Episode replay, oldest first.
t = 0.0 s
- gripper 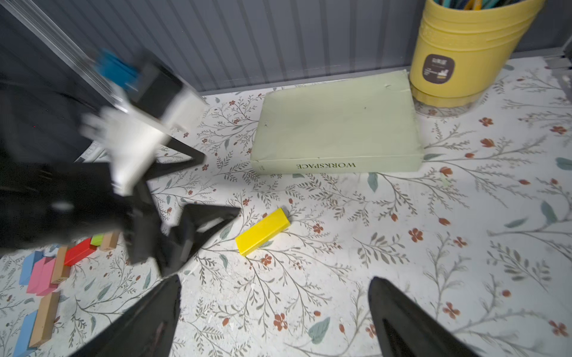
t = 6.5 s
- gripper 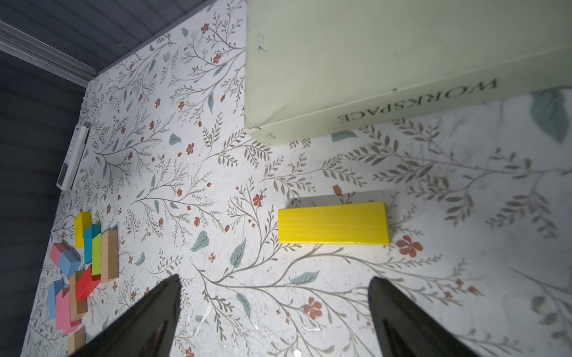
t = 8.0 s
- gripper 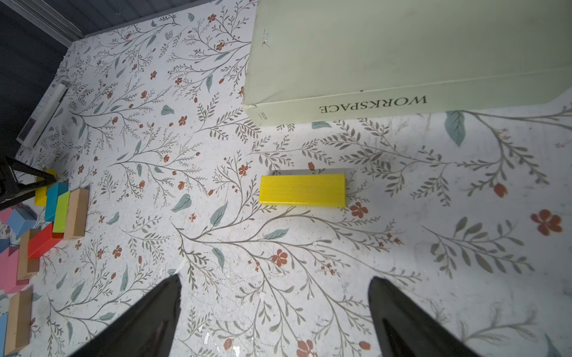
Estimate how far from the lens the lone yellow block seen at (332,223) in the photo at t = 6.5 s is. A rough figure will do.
16 centimeters
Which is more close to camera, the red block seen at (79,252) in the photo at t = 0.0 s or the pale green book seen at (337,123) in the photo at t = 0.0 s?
the pale green book
